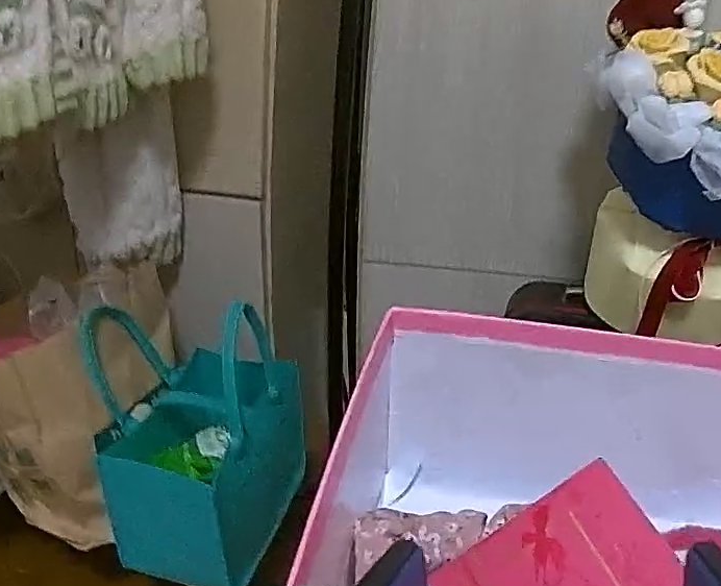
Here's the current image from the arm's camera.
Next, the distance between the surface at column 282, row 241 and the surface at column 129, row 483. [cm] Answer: 48.4cm
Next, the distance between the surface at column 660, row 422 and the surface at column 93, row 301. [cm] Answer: 86.5cm
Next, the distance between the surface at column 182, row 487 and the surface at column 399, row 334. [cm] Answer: 60.6cm
